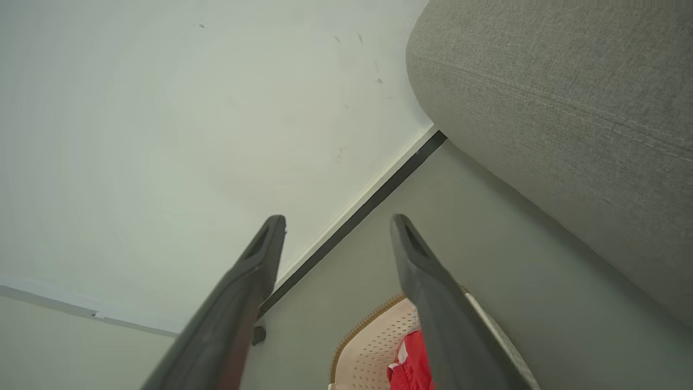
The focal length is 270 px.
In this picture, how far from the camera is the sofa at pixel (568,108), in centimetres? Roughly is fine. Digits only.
19
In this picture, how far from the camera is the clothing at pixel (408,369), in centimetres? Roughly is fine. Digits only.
43
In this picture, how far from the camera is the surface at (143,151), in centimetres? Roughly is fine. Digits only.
57
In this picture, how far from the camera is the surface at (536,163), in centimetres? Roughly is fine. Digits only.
25
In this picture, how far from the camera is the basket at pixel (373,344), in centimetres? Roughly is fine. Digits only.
50
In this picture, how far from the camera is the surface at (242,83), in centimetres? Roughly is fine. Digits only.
53
